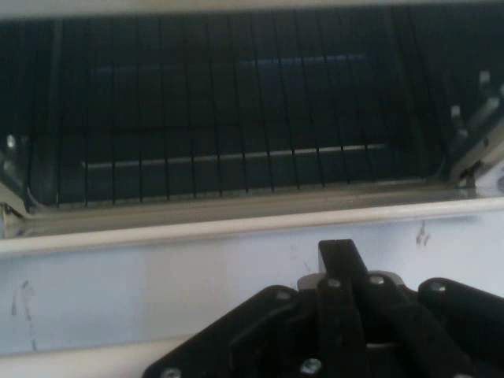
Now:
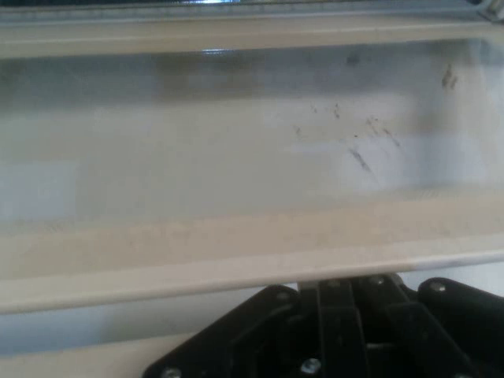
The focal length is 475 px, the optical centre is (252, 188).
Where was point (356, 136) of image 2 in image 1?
hidden
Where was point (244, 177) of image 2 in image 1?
hidden
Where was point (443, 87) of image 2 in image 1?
[417, 243]
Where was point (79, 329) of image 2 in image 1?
out of view
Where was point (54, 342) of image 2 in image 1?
out of view
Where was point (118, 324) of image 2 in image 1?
out of view
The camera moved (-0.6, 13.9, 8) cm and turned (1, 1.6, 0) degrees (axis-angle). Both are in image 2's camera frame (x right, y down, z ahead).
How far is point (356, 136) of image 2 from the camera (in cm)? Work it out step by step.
Same point in image 1: hidden, so can't triangulate
Estimated depth ≈ 35.1 cm
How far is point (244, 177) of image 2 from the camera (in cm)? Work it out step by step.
Same point in image 1: hidden, so can't triangulate
Estimated depth ≈ 33.2 cm
